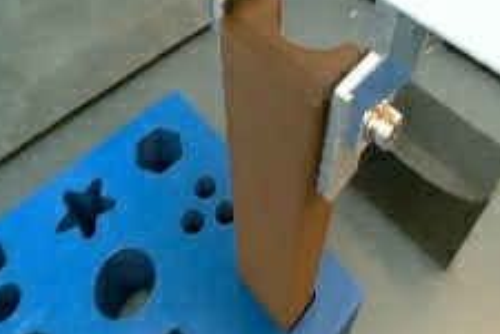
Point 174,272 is 4.9 cm above the table.
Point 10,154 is 0.0 cm above the table.
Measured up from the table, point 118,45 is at 2.7 cm.
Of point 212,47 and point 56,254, point 56,254 is higher.
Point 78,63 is 3.0 cm above the table.
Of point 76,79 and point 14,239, point 14,239 is higher.
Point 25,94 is 3.1 cm above the table.
